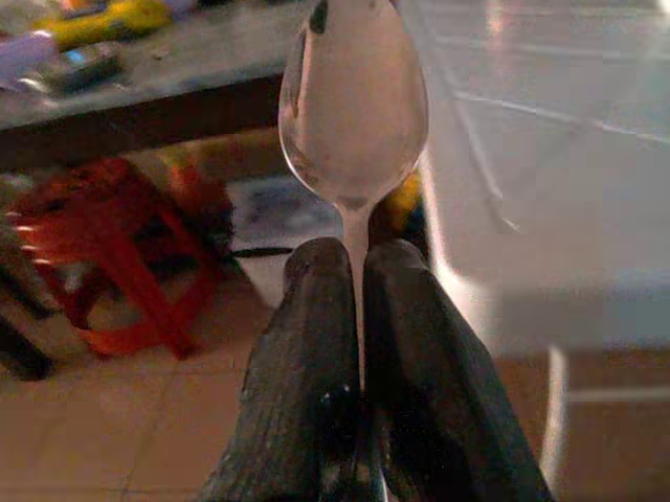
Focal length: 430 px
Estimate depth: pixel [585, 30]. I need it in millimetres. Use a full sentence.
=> From where the picture was taken, pixel [585, 30] is about 371 mm away.
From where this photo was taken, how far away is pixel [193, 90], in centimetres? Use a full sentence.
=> From where the picture was taken, pixel [193, 90] is about 53.4 cm away.
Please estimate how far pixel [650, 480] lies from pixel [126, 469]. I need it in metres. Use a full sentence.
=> Pixel [650, 480] and pixel [126, 469] sit about 1.058 m from each other.
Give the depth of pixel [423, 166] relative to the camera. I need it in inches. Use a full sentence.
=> The distance between the lens and pixel [423, 166] is 9.5 in.
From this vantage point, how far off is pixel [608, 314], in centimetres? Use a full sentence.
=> Measured from the camera, pixel [608, 314] is 14.9 cm away.
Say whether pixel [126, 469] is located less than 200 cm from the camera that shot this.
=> yes
